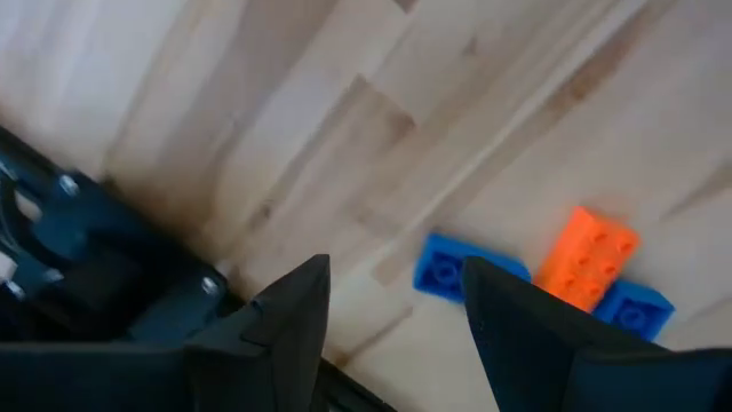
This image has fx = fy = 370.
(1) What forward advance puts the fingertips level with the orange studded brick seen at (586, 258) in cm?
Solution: Approx. 9.3 centimeters
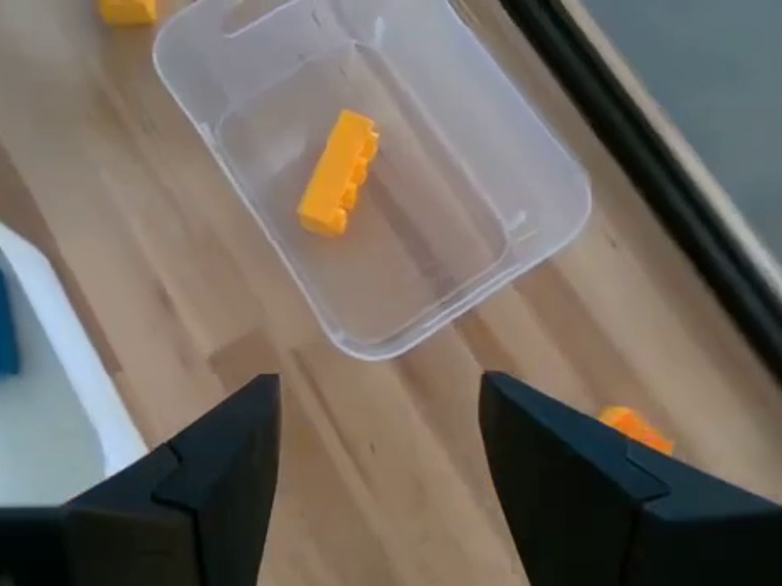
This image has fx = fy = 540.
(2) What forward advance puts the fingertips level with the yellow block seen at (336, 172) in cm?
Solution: Approx. 21.1 centimeters
